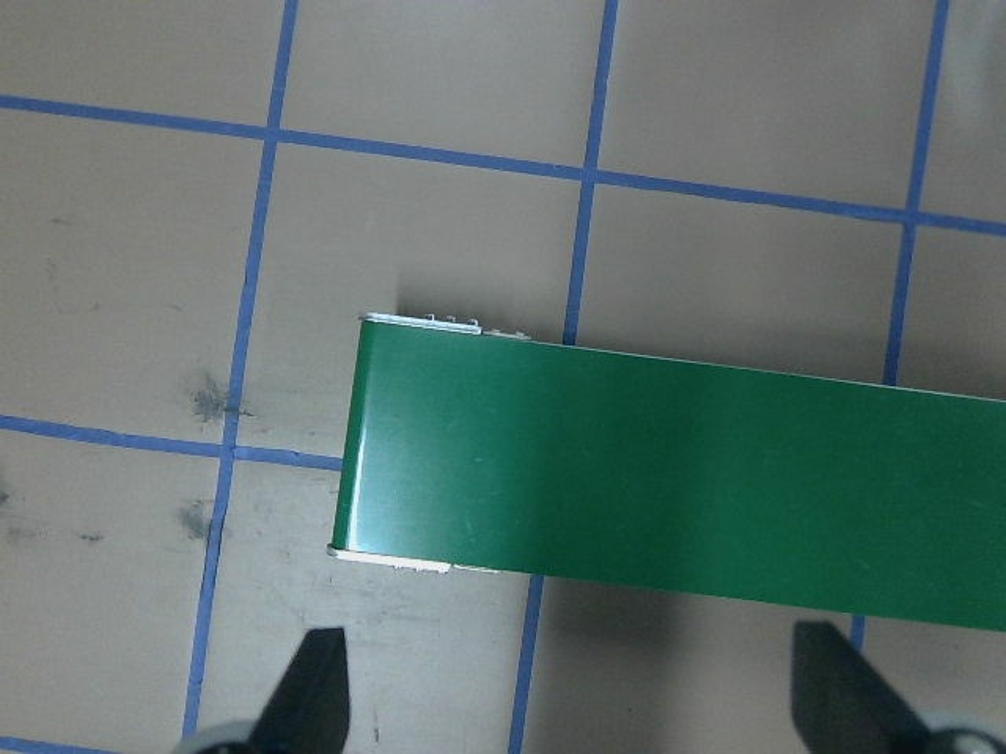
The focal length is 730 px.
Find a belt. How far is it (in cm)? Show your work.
Location: (660, 478)
Edges: (667, 590), (698, 363)
Apparent size = √((698 - 667)² + (590 - 363)²) = 229 px
True size ≈ 14.8 cm
Depth = focal length × true size / apparent size = 730 × 14.8 / 229 = 47.2 cm
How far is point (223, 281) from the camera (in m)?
0.545
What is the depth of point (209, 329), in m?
0.544
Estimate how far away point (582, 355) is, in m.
0.474
